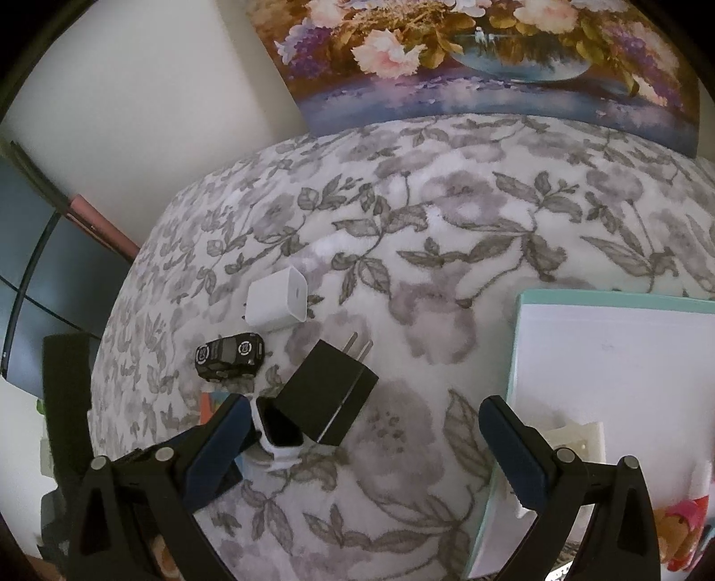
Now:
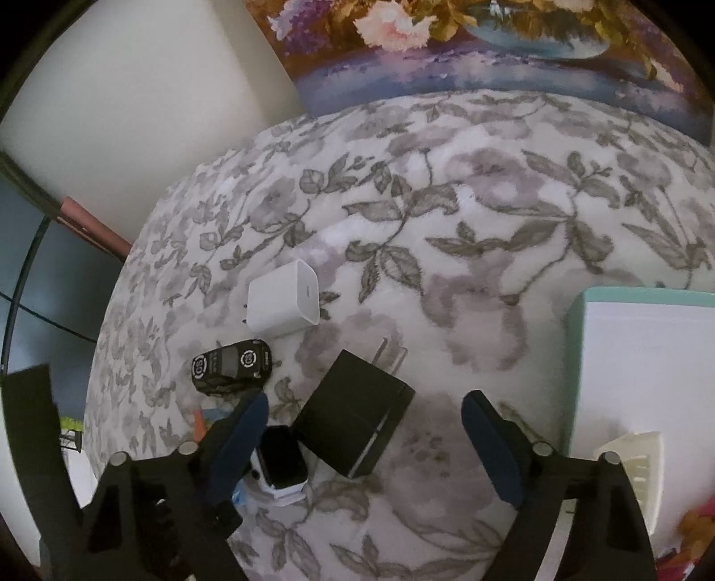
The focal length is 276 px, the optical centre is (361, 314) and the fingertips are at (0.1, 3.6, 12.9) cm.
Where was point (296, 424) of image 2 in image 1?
[277, 404]
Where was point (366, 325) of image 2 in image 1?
[343, 322]
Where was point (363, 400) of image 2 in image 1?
[334, 383]
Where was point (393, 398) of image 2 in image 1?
[355, 378]
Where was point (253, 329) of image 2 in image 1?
[250, 324]
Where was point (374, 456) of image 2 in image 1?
[342, 431]
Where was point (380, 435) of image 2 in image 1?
[344, 411]
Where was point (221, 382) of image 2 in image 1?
[221, 368]
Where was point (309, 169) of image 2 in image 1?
[306, 187]
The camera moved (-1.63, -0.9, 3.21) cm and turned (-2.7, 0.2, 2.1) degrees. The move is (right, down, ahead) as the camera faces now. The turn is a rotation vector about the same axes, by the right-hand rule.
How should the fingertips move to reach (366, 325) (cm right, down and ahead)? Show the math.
Same point in image 1: (343, 322)
Lens distortion: small
Without the rotation = (343, 322) rotated by (2.7, -0.2, -2.1) degrees = (342, 310)
Parallax in x = 342 - 366 = -24 px
Pixels from centre = 342 - 361 = -19 px
Depth = (focal length · move right - pixels from centre · move ahead) / parallax = (276 · (-1.63) - (-19) · 3.21) / (-24) = (-449.88 - (-60.99)) / (-24) = -388.89 / (-24) = 16.2 cm
Right of the camera = (x - centre x) · depth / focal length = (366 - 361) · 16.2 / 276 = 0.3 cm
Down from the camera = (y - centre y) · depth / focal length = (325 - 314) · 16.2 / 276 = 0.6 cm
From the fingertips = (right, down, depth) - fingertips = (0.3, 0.6, 16.2) - (0.1, 3.6, 12.9) = (0.2, -3.0, 3.3) cm
Between the fingers? no
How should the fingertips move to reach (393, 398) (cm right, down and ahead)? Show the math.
Same point in image 1: (355, 378)
Lens distortion: small
Without the rotation = (355, 378) rotated by (2.7, -0.2, -2.1) degrees = (356, 365)
Parallax in x = 356 - 393 = -37 px
Pixels from centre = 356 - 361 = -5 px
Depth = (focal length · move right - pixels from centre · move ahead) / parallax = (276 · (-1.63) - (-5) · 3.21) / (-37) = (-449.88 - (-16.05)) / (-37) = -433.83 / (-37) = 11.7 cm
Right of the camera = (x - centre x) · depth / focal length = (393 - 361) · 11.7 / 276 = 1.4 cm
Down from the camera = (y - centre y) · depth / focal length = (398 - 314) · 11.7 / 276 = 3.6 cm
From the fingertips = (right, down, depth) - fingertips = (1.4, 3.6, 11.7) - (0.1, 3.6, 12.9) = (1.3, 0.0, -1.2) cm
Between the fingers? yes
